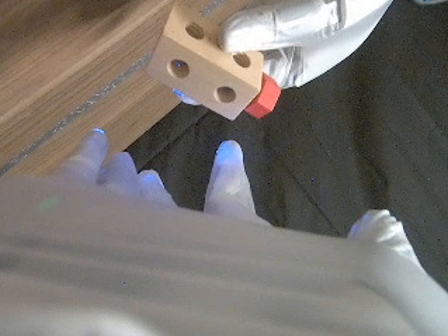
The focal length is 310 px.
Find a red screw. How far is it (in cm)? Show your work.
Position in the image: (263, 96)
Edges: (255, 116), (274, 81)
Size in the image = √((274 − 255)² + (116 − 81)²) = 40 px
Actual size ≈ 2.3 cm
Distance = focal length × actual size / size in the image = 310 × 2.3 / 40 = 17.8 cm
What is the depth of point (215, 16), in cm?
49.2
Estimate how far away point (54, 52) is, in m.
0.297
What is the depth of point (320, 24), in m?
0.180
